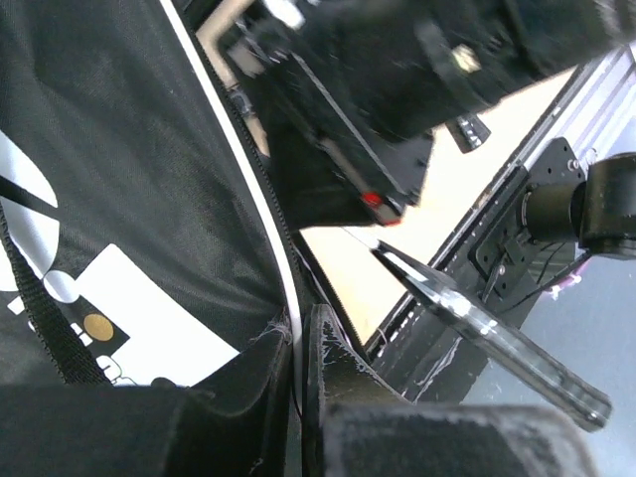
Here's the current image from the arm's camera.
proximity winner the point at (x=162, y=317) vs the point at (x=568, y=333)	the point at (x=162, y=317)
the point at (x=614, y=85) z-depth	21 inches
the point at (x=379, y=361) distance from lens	15 inches
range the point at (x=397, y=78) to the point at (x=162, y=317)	6 inches
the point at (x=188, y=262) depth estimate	8 inches
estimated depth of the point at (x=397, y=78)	5 inches
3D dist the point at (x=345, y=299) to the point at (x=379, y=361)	3 inches
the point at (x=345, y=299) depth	14 inches
